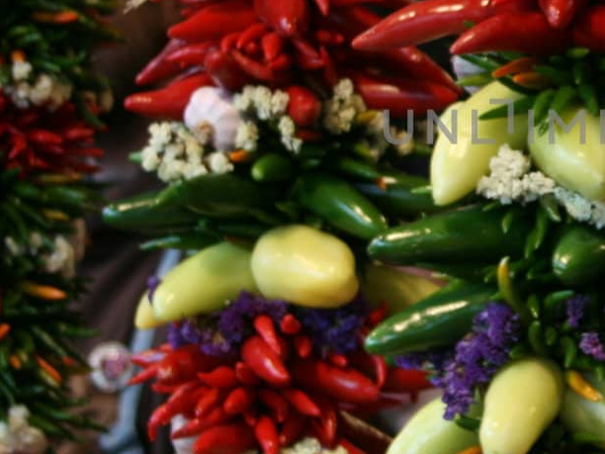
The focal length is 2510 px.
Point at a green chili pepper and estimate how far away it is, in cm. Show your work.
Location: (446, 238)
Edge pixels: (369, 249), (503, 230)
Apparent size = √((503 − 369)² + (249 − 230)²) = 135 px
Actual size ≈ 7.1 cm
Depth = focal length × actual size / apparent size = 2510 × 7.1 / 135 = 132.0 cm
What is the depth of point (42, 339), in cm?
161.1
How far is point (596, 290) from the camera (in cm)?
131.3
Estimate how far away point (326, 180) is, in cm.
142.3
